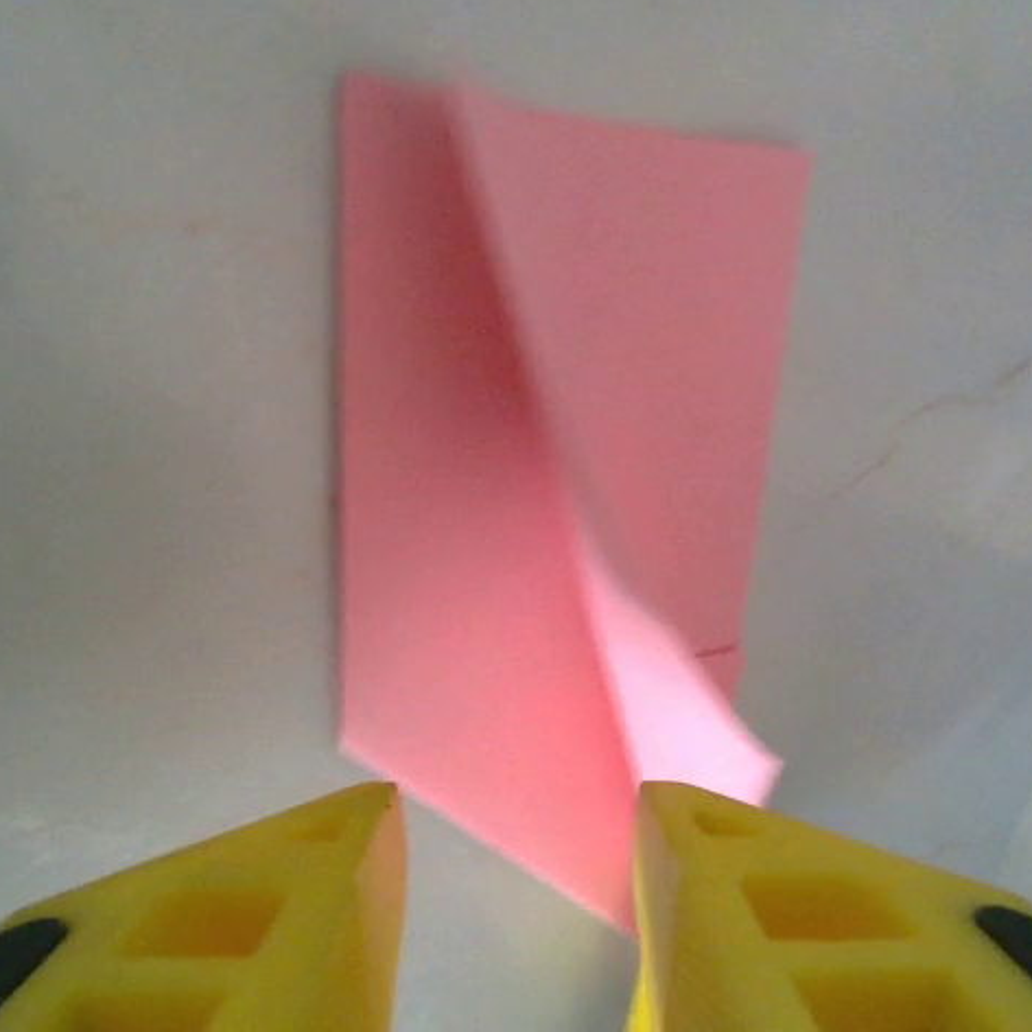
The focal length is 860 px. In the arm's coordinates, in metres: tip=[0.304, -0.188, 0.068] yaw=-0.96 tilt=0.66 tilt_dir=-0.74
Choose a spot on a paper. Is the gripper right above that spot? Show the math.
Paper: at (569, 287)
Where the gripper would land: (316, 654)
Gap right in the picture ≈ 0.048 m
Gap up in the picture ≈ 0.053 m
Picture right, in the arm's axes = (cos(yaw), sin(yaw)) = (cos(-0.96), sin(-0.96)) = (0.574, -0.819)
Picture up, in the arm's axes = (-sin(yaw), cos(yaw)) = (0.819, 0.574)
Move = gap right × picture right + gap up × picture up = 0.048 × (0.574, -0.819) + 0.053 × (0.819, 0.574) = (0.071, -0.009) m
Target = tip + move = (0.304, -0.188) + (0.071, -0.009) = (0.375, -0.197) m
Distance to move = √(0.071² + (-0.009)²) = 0.072 m
Lined up (within 0.02 m)? 0.072 ≥ 0.02, so no
